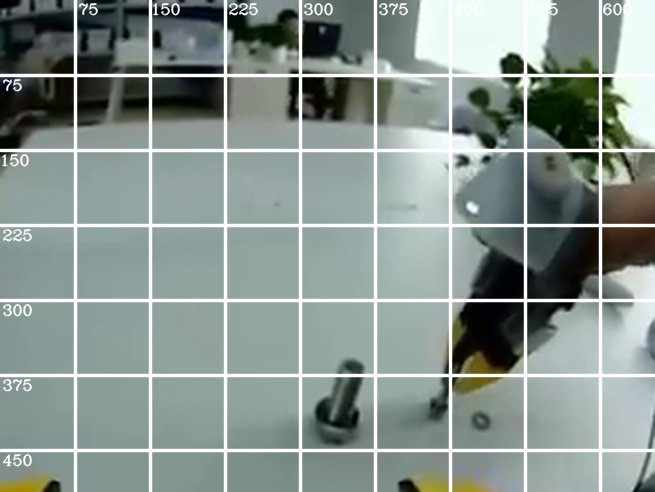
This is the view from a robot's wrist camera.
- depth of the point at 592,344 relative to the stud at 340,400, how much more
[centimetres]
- 19.5 centimetres, approximately.
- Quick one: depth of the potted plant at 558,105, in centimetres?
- The potted plant at 558,105 sits about 91.0 centimetres away.
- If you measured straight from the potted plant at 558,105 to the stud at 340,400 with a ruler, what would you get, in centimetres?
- Best guess: 91.3 centimetres.
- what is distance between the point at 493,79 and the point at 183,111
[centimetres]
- roughly 291.0 centimetres
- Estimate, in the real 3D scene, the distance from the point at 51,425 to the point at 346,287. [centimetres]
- Estimated: 35.3 centimetres.
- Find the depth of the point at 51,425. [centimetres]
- 28.0 centimetres.
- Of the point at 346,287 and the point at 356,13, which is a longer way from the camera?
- The point at 356,13, it's more distant.
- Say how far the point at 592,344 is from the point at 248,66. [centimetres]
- They're about 292.7 centimetres apart.
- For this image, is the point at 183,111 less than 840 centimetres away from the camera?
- Yes
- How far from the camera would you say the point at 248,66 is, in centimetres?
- 295.0 centimetres, roughly.
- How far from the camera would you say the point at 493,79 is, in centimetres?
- The depth is 340.0 centimetres.
